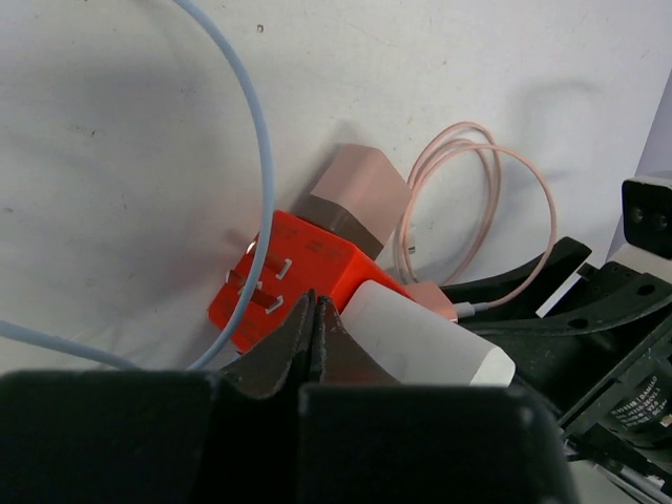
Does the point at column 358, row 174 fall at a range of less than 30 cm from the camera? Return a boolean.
True

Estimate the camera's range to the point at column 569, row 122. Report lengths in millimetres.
374 mm

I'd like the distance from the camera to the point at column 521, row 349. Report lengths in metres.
0.200 m

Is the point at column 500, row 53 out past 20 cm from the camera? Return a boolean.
True

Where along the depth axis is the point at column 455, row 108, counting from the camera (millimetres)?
259 mm

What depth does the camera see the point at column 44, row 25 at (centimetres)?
12.1 cm

